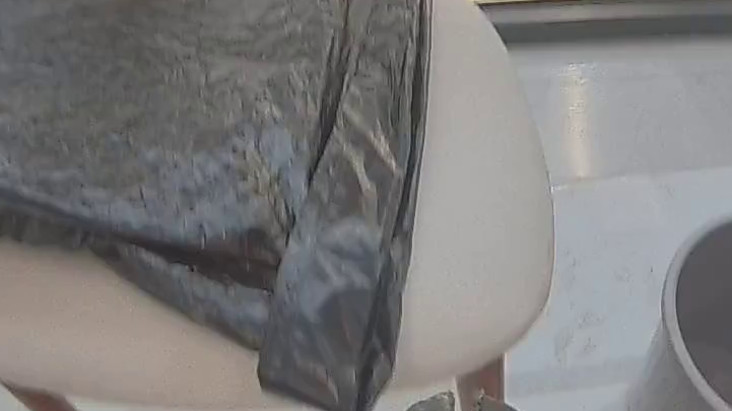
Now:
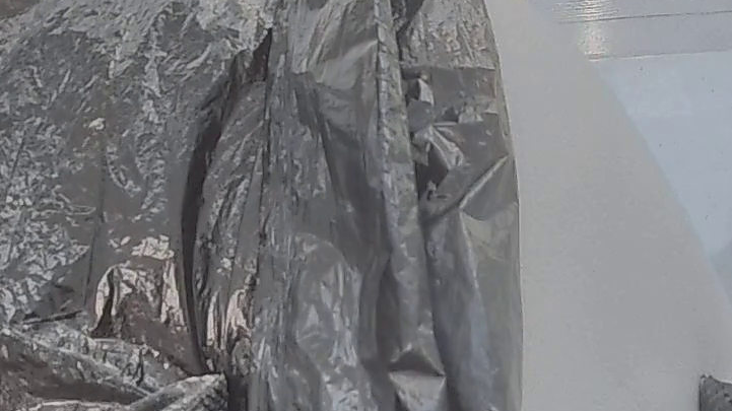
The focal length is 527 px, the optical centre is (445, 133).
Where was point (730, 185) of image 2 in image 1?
[640, 188]
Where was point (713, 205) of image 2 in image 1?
[626, 200]
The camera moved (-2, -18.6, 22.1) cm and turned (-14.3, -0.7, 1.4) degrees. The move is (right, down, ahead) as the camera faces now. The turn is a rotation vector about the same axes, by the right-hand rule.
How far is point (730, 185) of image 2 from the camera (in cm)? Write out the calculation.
Match in image 1: (640, 188)
Lens distortion: too large to triangulate
Depth: about 58.8 cm
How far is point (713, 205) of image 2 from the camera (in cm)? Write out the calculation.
Match in image 1: (626, 200)
Lens distortion: too large to triangulate
Depth: about 57.5 cm
